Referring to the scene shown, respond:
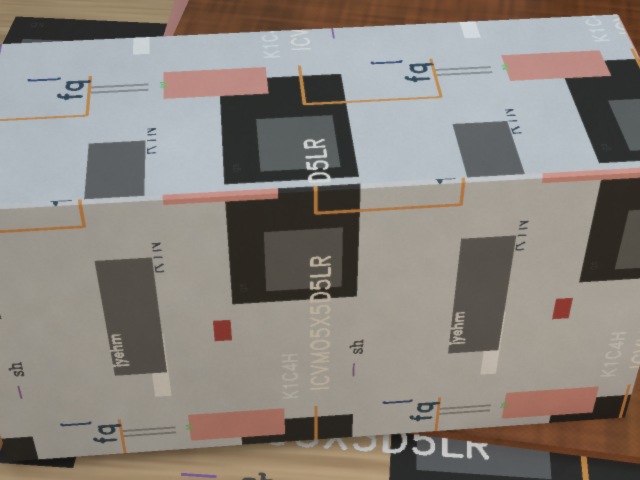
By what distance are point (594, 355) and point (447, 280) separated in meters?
0.052

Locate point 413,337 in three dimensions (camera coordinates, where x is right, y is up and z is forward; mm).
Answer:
(24, -25, 302)

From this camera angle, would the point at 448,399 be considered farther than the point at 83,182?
Yes

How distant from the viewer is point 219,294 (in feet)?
0.935

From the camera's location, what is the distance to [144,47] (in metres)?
0.305

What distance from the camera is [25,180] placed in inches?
10.50

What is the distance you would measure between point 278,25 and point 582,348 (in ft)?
0.719

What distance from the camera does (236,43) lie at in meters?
0.306

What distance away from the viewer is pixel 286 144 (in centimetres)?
27.6

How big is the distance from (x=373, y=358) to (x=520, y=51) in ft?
0.285

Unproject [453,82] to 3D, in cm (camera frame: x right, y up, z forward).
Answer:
(3.3, 3.9, 29.4)

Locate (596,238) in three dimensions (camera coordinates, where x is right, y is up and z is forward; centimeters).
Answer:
(6.6, 0.0, 28.4)

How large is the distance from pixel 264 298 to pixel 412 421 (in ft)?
0.212

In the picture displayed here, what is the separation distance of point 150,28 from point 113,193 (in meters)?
0.231

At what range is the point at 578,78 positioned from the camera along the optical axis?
0.969ft

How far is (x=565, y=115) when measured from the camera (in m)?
0.284

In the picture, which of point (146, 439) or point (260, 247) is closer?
point (260, 247)

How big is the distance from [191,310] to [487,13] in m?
0.245

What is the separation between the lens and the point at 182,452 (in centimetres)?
32.8

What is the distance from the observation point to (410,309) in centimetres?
29.5

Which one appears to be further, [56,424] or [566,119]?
[56,424]
